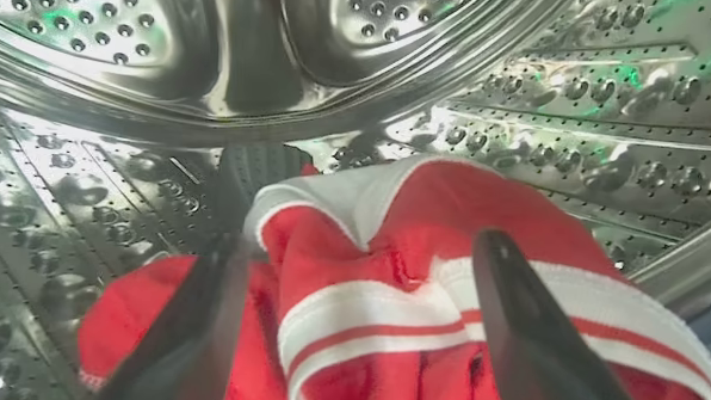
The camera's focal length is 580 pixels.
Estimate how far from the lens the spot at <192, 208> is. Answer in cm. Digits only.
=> 36.1
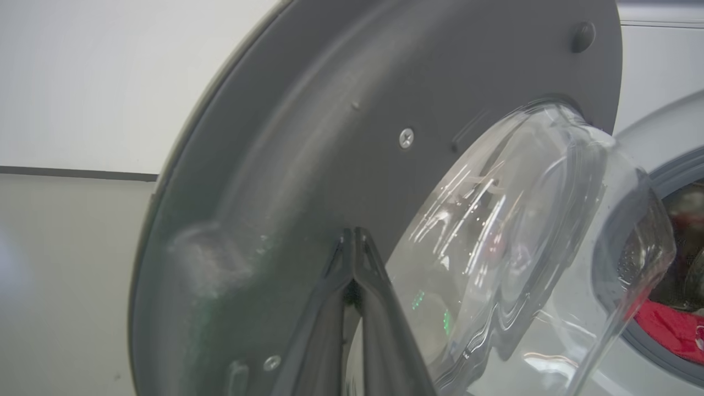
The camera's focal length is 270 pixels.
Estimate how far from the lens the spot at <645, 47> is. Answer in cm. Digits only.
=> 28.6
